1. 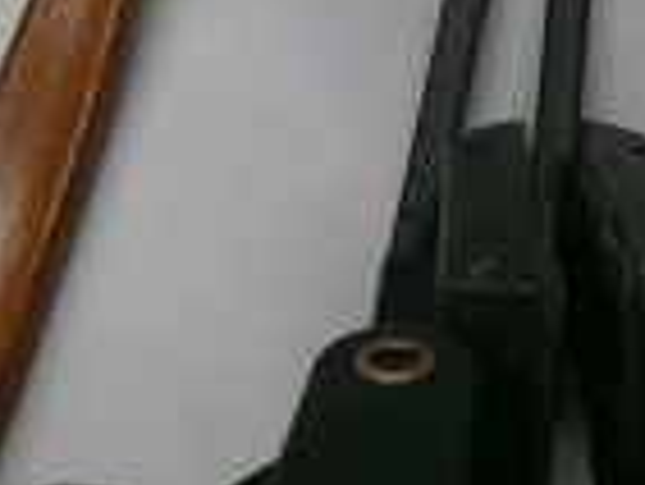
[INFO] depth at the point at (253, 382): 11.3 centimetres
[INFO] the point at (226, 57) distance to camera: 12.4 centimetres
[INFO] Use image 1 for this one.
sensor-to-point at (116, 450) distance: 11.4 centimetres
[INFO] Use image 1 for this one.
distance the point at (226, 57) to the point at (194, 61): 0.4 centimetres
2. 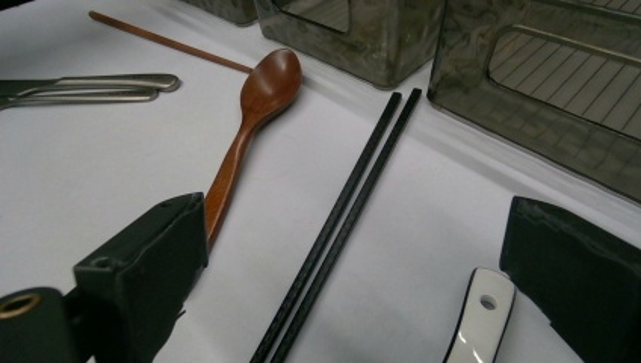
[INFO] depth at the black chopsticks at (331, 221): 16.6 centimetres
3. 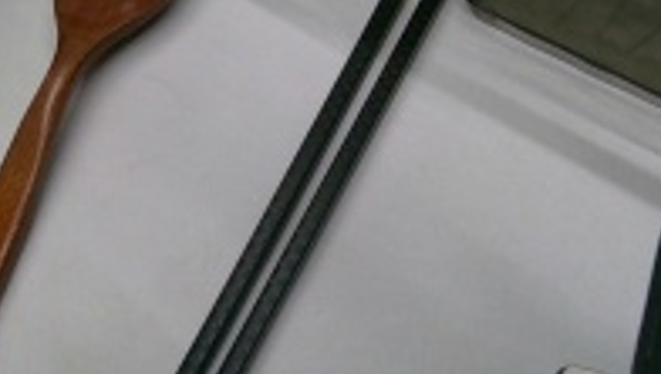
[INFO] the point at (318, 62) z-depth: 21.6 centimetres
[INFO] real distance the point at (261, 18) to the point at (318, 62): 2.8 centimetres
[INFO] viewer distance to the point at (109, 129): 19.9 centimetres
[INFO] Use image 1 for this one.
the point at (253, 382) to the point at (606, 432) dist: 4.7 centimetres
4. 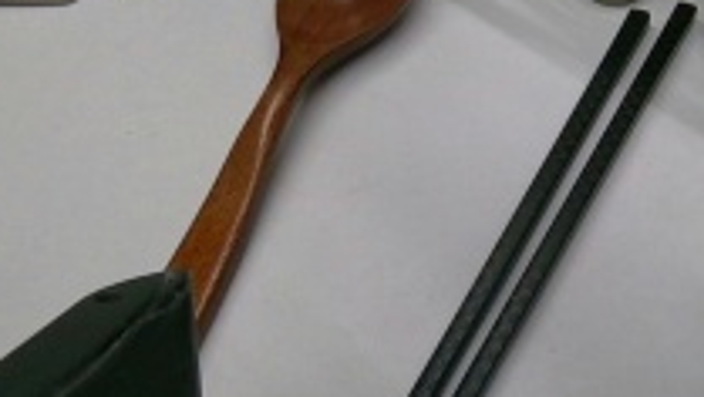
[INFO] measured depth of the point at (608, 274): 15.7 centimetres
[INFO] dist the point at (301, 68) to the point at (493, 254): 7.7 centimetres
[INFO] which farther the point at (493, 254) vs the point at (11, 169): The point at (11, 169)
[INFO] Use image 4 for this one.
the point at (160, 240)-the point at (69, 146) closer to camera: The point at (160, 240)
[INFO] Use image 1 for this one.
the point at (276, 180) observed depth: 11.9 centimetres
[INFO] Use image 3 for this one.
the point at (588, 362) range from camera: 15.9 centimetres
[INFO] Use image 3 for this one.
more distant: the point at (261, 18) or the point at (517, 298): The point at (261, 18)
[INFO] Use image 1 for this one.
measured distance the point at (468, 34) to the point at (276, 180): 2.8 centimetres
